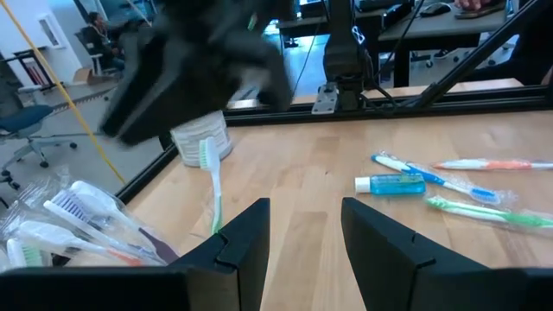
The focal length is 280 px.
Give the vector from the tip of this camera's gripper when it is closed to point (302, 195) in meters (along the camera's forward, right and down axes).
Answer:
(0.307, 0.026, 0.036)

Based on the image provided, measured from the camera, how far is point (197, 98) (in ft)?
0.647

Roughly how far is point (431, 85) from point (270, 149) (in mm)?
332

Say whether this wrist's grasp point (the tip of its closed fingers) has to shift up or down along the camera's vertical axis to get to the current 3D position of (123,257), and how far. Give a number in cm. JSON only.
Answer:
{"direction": "down", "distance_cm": 5.9}

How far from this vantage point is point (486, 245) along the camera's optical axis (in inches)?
11.41

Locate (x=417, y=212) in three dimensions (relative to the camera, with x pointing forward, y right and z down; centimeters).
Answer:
(34.6, 17.3, 6.8)

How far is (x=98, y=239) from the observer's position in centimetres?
21.0

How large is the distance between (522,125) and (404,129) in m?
0.181

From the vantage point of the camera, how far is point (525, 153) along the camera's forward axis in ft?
1.327

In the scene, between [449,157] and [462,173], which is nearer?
[462,173]

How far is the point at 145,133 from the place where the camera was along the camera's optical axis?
0.635 feet

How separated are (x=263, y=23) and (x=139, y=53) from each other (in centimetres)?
10.3

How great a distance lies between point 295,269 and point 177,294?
29.6cm

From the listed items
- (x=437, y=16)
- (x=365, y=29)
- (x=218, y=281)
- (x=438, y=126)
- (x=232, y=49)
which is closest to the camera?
(x=218, y=281)

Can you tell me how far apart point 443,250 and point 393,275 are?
0.043ft

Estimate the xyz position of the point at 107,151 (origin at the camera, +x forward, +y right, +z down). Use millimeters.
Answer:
(2910, -1792, -70)

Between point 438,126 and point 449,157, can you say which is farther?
point 438,126

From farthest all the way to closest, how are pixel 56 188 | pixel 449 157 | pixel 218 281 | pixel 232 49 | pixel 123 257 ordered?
1. pixel 449 157
2. pixel 123 257
3. pixel 56 188
4. pixel 232 49
5. pixel 218 281

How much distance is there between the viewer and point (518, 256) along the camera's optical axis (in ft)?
0.900

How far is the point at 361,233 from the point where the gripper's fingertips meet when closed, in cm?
2.9

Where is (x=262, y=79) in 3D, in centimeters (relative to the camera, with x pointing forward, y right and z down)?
(16.4, -1.0, -4.6)

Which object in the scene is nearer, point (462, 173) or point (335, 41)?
point (462, 173)

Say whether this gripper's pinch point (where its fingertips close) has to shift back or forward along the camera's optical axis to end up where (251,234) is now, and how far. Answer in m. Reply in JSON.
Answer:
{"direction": "back", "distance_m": 0.036}

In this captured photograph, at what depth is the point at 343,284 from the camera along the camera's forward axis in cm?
28.5

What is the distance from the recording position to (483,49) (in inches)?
18.52

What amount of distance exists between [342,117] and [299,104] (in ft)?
0.398

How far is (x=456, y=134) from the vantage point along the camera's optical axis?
1.574ft
